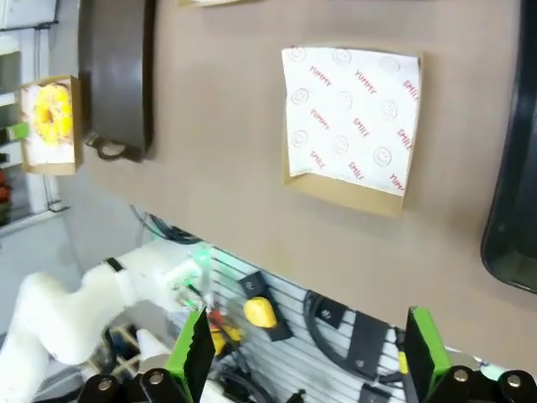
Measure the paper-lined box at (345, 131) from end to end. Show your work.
Physical size ≈ 14.5 cm
Edges: (338, 203), (354, 48)
Apparent size = √((354 − 338)² + (203 − 48)²) = 156 px
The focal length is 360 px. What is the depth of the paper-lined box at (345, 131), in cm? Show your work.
Depth = focal length × physical size / apparent size = 360 × 14.5 / 156 = 33.5 cm
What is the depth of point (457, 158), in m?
0.288
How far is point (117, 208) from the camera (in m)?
2.512
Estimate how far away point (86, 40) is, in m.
0.577
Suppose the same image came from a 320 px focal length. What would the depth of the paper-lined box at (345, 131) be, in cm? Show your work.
Depth = focal length × physical size / apparent size = 320 × 14.5 / 156 = 29.7 cm
